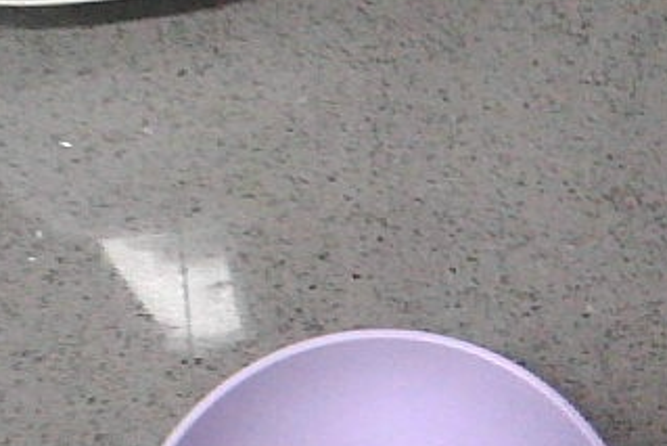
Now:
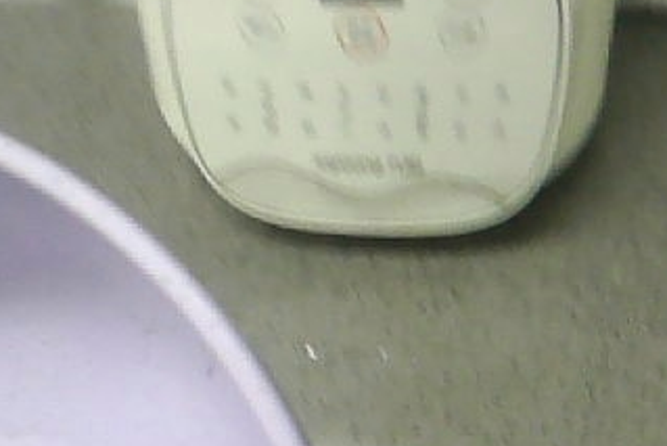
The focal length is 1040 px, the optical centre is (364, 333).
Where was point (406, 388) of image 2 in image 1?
[180, 162]
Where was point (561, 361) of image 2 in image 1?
[339, 103]
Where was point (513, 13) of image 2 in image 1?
out of view
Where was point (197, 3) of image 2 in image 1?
out of view
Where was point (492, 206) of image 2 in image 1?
out of view
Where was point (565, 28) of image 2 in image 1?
out of view
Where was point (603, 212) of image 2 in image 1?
out of view
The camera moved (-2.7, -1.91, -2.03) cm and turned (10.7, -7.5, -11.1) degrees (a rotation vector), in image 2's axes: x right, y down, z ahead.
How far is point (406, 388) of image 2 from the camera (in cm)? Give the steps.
In image 1: (180, 162)
Lens distortion: small
With the camera's turn undone = (180, 162) rotated by (-10.7, 7.5, 11.1) degrees = (336, 339)
Shift in x = 336 − 406 = -70 px
Pixels from centre = 336 − 364 = -28 px
Depth = (focal length × move right − pixels from centre × move ahead) ÷ shift = (1040 × (-2.7) − (-28) × (-2.03)) ÷ (-70) = (-2808 − 56.84) ÷ (-70) = -2864.84 ÷ (-70) = 40.9 cm
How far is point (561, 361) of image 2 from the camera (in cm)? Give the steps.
In image 1: (339, 103)
Lens distortion: small
With the camera's turn undone = (339, 103) rotated by (-10.7, 7.5, 11.1) degrees = (500, 312)
Shift in x = 500 − 561 = -61 px
Pixels from centre = 500 − 364 = 136 px
Depth = (focal length × move right − pixels from centre × move ahead) ÷ shift = (1040 × (-2.7) − 136 × (-2.03)) ÷ (-61) = (-2808 − (-276.08)) ÷ (-61) = -2531.92 ÷ (-61) = 41.5 cm
